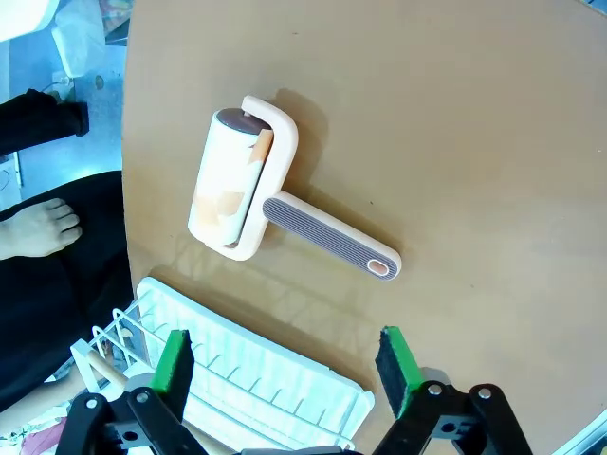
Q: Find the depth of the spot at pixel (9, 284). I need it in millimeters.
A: 416 mm
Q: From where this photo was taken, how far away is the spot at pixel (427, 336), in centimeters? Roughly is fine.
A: 28 cm
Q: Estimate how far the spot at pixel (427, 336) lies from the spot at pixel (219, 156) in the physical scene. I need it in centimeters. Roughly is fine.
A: 22 cm
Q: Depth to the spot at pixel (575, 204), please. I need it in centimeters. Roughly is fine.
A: 18 cm
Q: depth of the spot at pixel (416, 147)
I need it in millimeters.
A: 215 mm
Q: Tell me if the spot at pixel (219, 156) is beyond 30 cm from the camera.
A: No
